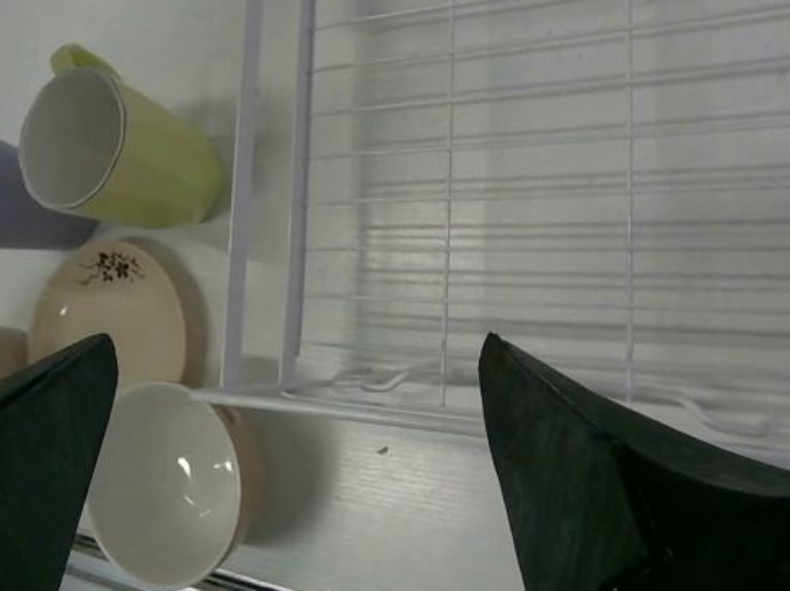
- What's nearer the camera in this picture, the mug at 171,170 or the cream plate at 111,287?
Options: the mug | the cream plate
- the mug
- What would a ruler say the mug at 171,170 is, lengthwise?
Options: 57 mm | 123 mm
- 123 mm
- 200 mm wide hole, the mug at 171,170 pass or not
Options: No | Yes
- Yes
